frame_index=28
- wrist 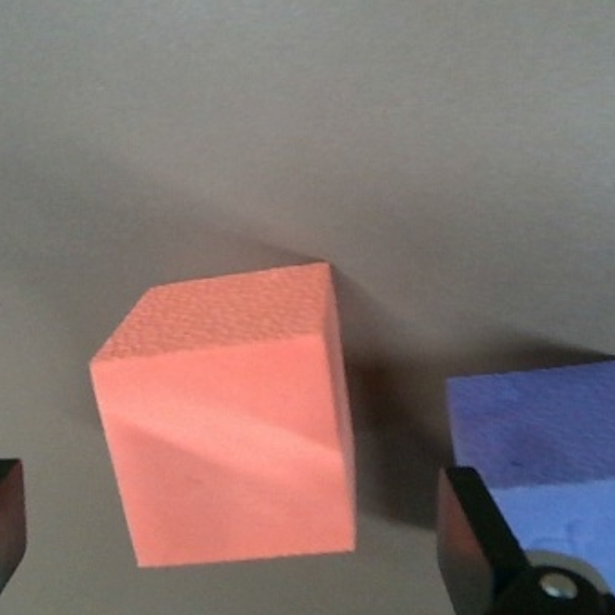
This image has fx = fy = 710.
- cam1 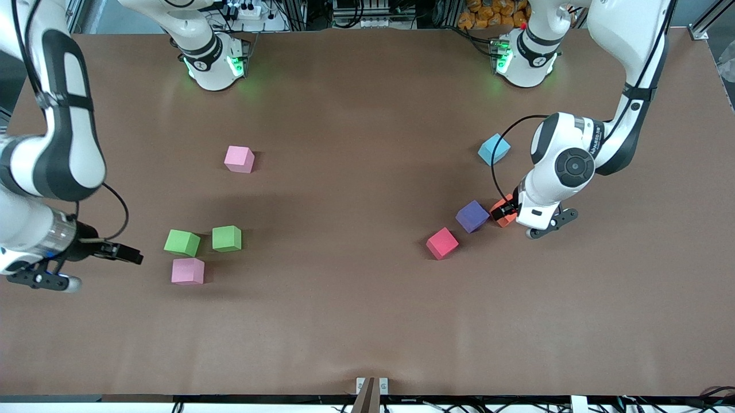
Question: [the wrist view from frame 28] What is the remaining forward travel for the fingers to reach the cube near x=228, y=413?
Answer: 0.4 inches

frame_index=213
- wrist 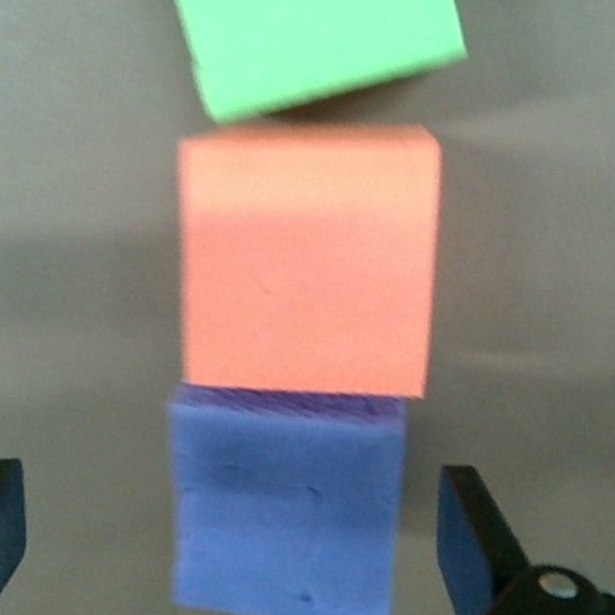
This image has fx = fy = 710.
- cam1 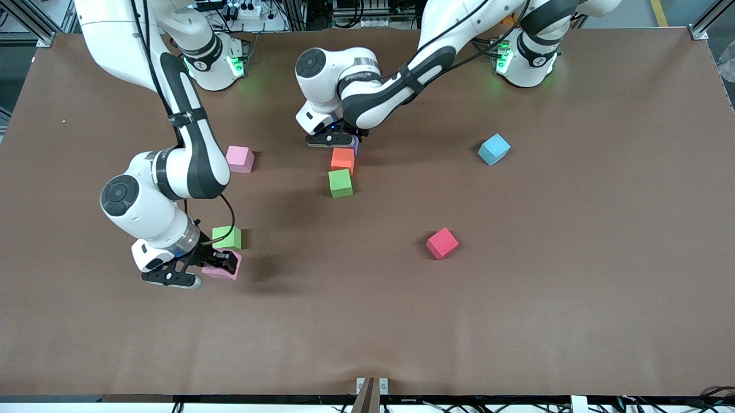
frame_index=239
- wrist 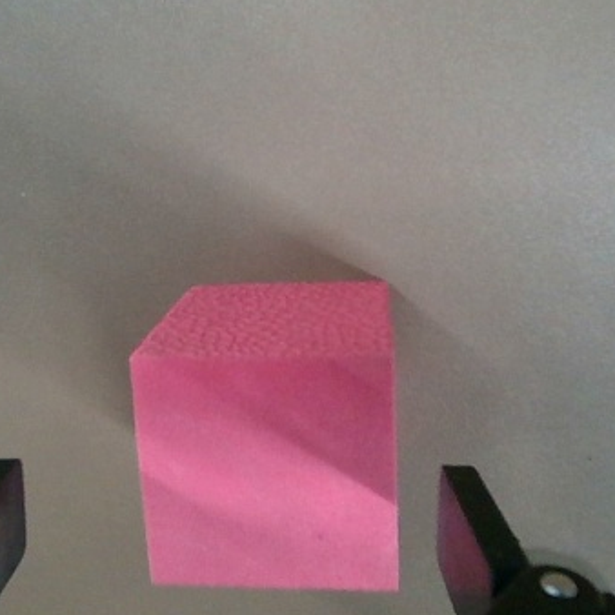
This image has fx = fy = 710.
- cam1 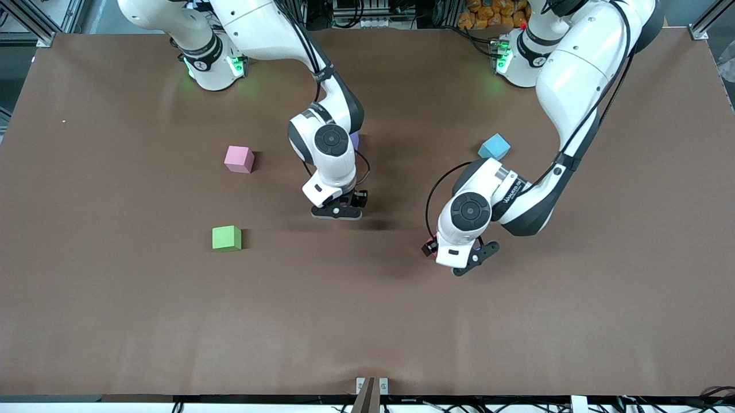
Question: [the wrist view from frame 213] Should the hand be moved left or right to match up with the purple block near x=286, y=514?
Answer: Right

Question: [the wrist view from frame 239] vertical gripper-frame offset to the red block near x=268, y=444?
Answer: 0.6 inches up

